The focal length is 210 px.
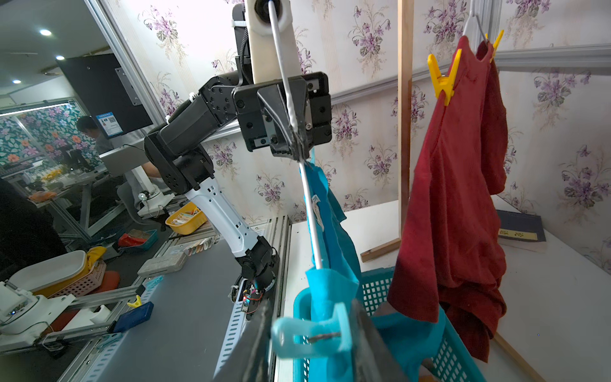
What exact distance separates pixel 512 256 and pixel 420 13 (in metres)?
0.649

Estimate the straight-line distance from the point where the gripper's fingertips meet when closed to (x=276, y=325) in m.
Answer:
0.021

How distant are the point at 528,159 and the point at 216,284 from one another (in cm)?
97.7

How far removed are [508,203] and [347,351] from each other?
0.832 meters

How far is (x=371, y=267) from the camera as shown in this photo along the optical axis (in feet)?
1.942

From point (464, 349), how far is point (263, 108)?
408 mm

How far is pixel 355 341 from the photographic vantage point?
0.074 m

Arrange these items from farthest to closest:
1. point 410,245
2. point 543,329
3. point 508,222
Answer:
1. point 508,222
2. point 543,329
3. point 410,245

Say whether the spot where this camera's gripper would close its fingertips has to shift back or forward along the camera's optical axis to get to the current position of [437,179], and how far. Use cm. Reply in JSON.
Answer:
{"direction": "forward", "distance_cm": 14.4}

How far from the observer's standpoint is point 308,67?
66.3 centimetres

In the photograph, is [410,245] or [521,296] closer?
[410,245]

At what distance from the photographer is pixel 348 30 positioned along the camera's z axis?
24.48 inches

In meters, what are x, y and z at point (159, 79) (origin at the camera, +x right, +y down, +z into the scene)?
(-0.460, -0.319, 0.664)

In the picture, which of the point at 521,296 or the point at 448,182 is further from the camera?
the point at 521,296

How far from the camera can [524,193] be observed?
62.3 centimetres

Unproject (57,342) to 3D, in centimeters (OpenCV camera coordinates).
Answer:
(-73.9, 41.9, 63.2)

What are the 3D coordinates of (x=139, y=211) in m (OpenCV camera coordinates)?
(-0.999, 0.118, 1.270)

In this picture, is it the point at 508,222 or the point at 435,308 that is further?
the point at 508,222

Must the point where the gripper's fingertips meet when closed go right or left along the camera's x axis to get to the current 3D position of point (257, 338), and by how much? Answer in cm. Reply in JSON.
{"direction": "left", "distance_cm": 1.8}

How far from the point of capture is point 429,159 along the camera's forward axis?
0.217 metres

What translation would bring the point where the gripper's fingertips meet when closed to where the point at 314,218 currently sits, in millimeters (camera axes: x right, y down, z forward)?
(4, -32, 52)

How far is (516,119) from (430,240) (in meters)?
0.626

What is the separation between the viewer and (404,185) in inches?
20.80

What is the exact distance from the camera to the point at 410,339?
1.132 feet

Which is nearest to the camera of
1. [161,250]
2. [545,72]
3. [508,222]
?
[545,72]

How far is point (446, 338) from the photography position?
337mm

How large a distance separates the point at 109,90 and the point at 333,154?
774mm
